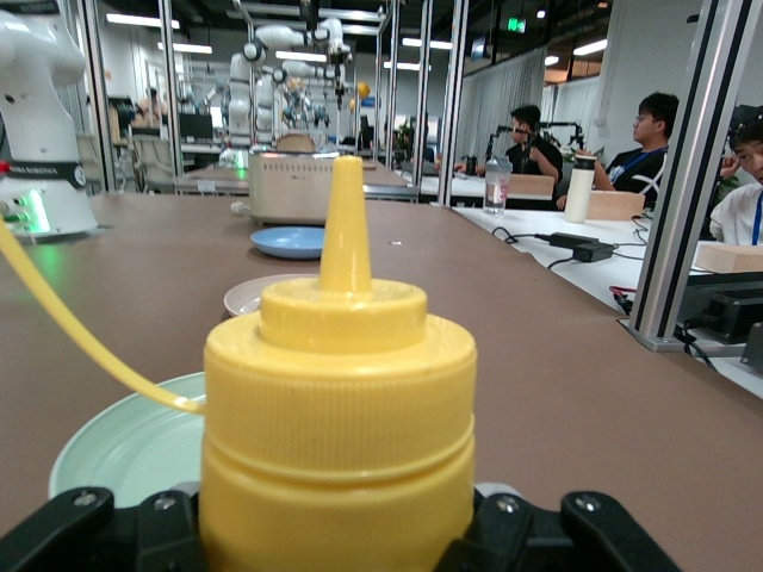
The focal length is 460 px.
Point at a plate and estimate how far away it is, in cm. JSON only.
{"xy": [138, 447], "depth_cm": 32.2}
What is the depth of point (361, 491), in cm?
8.1
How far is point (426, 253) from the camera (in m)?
0.975
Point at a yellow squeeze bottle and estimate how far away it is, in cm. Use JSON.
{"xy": [337, 459], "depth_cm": 8.0}
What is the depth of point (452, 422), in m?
0.090
